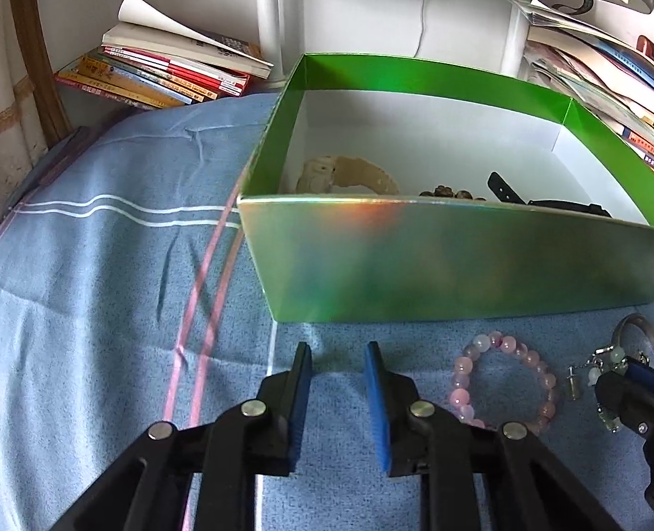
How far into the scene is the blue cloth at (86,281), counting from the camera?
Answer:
15 centimetres
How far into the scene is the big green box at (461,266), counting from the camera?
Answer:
10 centimetres
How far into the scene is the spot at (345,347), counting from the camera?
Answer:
13 centimetres
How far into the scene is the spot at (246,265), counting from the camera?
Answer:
16 centimetres
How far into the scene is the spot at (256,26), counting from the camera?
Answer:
36 centimetres
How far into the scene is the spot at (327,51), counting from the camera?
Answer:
40 centimetres
